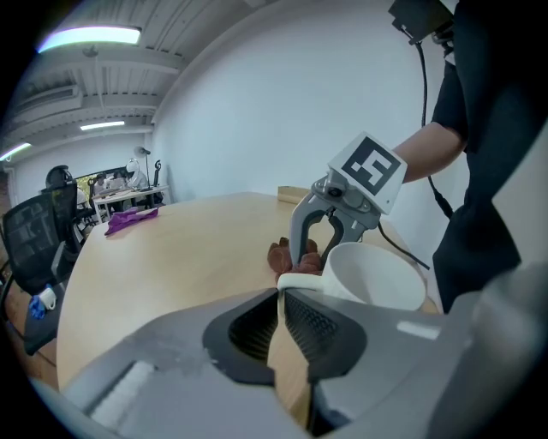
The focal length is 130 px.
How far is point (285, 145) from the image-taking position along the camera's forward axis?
73.5cm

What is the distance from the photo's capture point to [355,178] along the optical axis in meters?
0.135

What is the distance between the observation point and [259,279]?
197mm

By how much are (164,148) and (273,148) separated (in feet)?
8.876

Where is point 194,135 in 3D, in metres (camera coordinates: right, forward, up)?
(-0.989, 1.261, 1.039)

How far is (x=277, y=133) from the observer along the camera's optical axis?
73.5 centimetres

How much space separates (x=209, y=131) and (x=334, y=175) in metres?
1.491

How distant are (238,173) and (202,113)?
38.20 inches

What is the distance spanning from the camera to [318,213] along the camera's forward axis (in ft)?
0.587

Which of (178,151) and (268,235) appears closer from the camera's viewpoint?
(268,235)

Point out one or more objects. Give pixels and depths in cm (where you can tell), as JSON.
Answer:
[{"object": "purple rag", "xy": [128, 218]}, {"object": "mug", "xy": [377, 274]}, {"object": "cloth", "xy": [287, 255], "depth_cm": 18.7}]

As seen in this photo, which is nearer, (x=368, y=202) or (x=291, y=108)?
(x=368, y=202)

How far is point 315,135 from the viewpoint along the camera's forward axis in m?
0.625

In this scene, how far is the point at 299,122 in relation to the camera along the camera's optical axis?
644 mm

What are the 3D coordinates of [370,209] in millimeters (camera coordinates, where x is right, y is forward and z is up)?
(125, 149, 15)

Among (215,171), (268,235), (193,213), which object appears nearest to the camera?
(268,235)

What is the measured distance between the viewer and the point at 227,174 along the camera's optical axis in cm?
109.3

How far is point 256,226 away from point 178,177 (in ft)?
7.163
